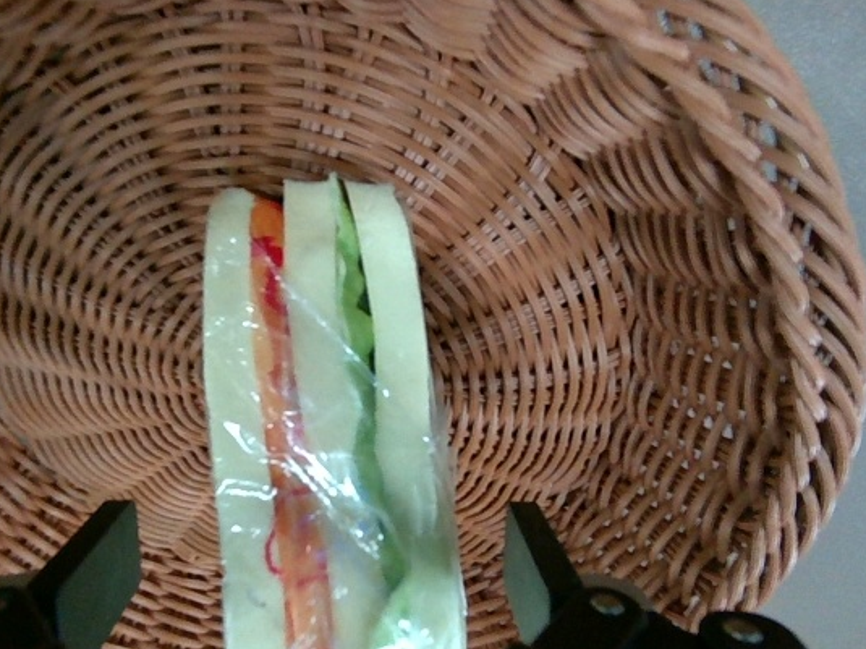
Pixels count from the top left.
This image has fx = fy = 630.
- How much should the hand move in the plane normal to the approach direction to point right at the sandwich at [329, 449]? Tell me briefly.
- Translate 0.1 inches to the right and 1.1 inches up.
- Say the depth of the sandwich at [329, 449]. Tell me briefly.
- Maybe 5.3 inches.
